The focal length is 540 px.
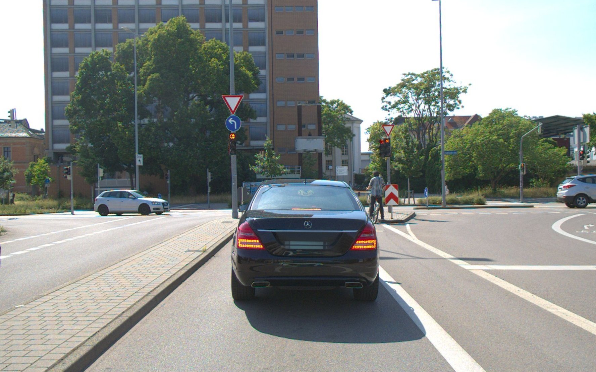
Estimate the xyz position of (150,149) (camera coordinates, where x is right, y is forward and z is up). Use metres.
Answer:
(-15.58, 57.54, 3.68)

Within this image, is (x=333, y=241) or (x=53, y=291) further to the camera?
(x=53, y=291)

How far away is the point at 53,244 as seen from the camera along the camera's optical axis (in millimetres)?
14464

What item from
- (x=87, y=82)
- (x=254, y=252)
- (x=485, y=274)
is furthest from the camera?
(x=87, y=82)

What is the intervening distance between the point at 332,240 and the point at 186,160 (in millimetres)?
53209

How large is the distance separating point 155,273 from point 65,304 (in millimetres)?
2116

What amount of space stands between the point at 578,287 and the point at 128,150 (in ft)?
172

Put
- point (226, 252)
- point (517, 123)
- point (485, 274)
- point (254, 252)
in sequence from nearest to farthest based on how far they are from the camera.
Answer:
point (254, 252) < point (485, 274) < point (226, 252) < point (517, 123)

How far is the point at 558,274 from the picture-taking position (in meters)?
9.00

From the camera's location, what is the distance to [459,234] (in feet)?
51.5

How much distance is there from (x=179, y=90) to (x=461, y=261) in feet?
170

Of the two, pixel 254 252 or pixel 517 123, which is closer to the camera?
pixel 254 252

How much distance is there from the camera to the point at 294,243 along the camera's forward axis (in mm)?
5998

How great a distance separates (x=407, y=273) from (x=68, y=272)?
5.74 m

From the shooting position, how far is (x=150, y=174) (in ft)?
196

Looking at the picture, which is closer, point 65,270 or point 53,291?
point 53,291

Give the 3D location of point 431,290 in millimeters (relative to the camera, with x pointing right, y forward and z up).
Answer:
(1911, 7740, -1424)

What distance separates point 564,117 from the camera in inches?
3092

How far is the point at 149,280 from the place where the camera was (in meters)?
7.71

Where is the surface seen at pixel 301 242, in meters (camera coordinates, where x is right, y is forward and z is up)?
(0.04, 6.08, -0.60)

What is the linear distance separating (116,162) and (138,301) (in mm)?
58363

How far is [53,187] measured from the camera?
7374 centimetres

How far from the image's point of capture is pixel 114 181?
242 ft
